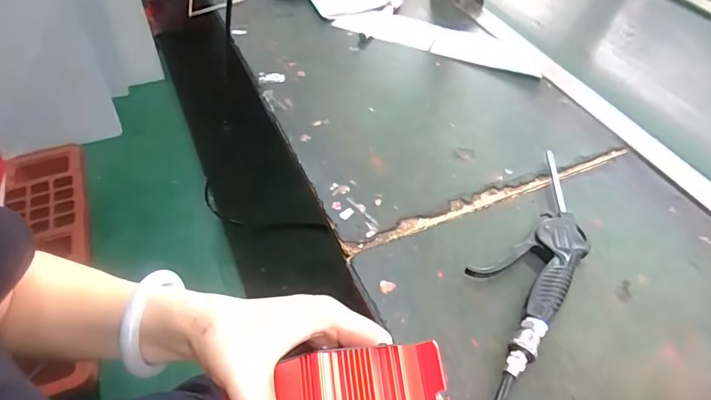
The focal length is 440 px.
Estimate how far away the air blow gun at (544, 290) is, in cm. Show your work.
Edges: (550, 150), (514, 377)
Real size ≈ 23.0 cm
Size in the image = √((550 − 514)² + (377 − 150)²) = 230 px
Distance = focal length × real size / size in the image = 440 × 23.0 / 230 = 44.0 cm
